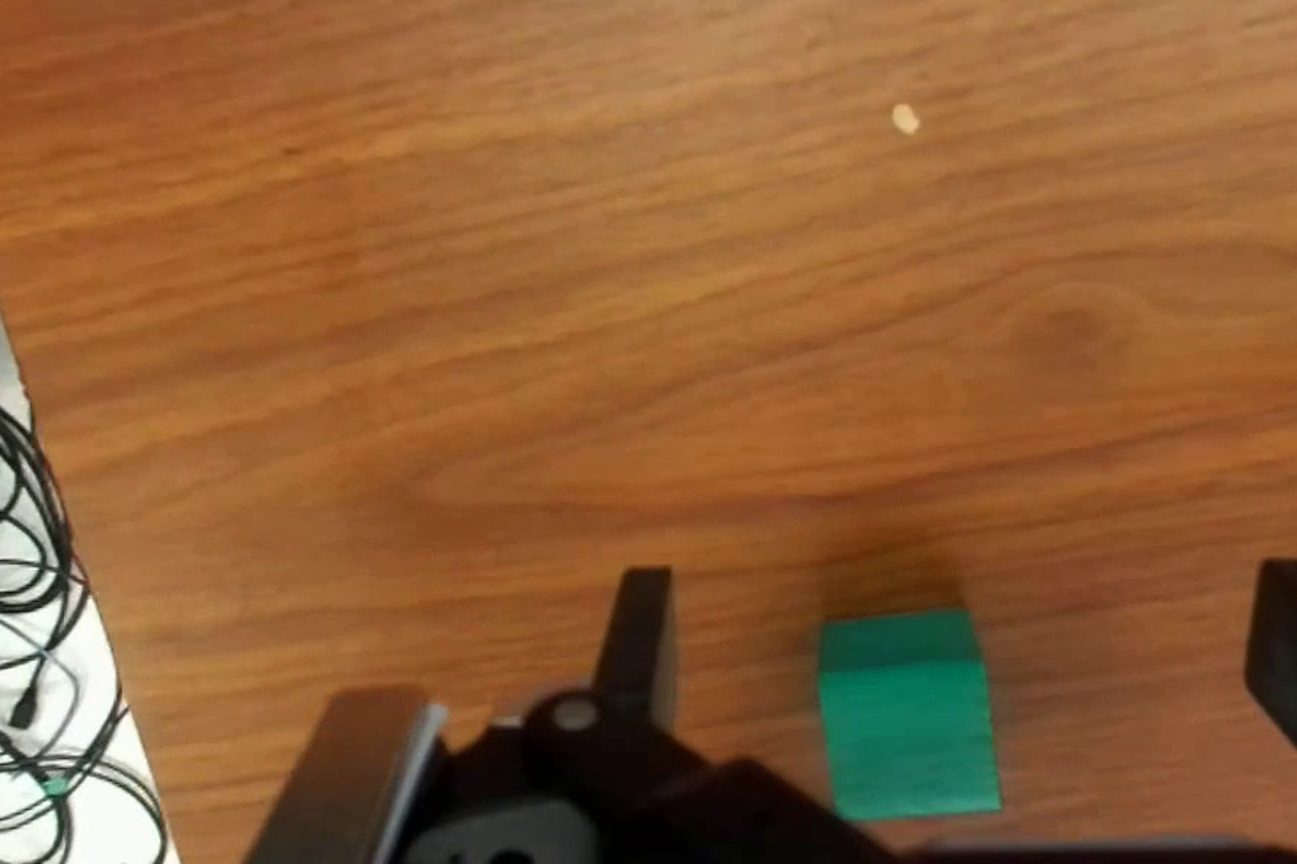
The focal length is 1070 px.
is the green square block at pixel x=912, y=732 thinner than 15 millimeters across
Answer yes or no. no
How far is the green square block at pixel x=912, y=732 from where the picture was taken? 19.1 centimeters
